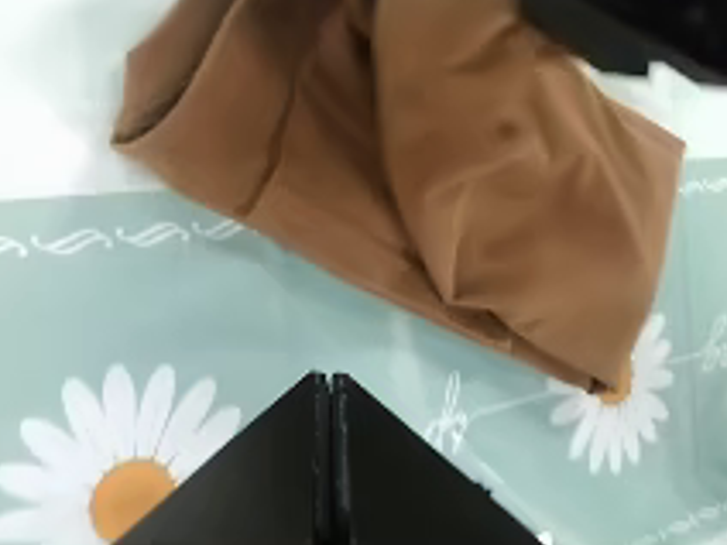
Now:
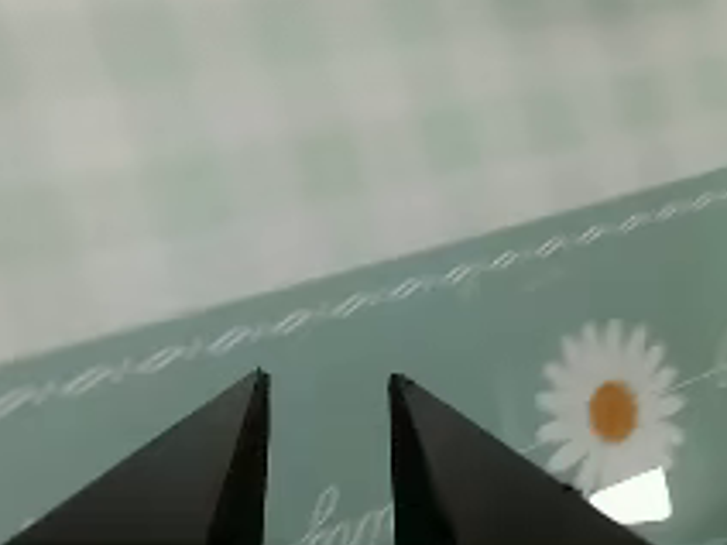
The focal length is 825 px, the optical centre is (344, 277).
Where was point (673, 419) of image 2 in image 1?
[662, 394]
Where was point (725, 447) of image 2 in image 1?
[703, 428]
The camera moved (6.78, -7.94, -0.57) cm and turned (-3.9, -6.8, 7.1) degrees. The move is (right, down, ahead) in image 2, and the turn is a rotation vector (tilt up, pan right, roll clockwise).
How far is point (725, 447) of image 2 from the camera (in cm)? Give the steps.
Same point in image 1: (703, 428)
Lens distortion: small
Without the rotation = (703, 428) rotated by (3.9, 6.8, -7.1) degrees = (836, 324)
Disparity in y = 324 - 447 = -123 px
Pixels from centre = 324 - 277 = 47 px
Depth = (focal length * move down - pixels from centre * move ahead) / disparity = (825 * (-7.94) - 47 * (-0.57)) / (-123) = (-6550.5 - (-26.79)) / (-123) = -6523.71 / (-123) = 53.0 cm
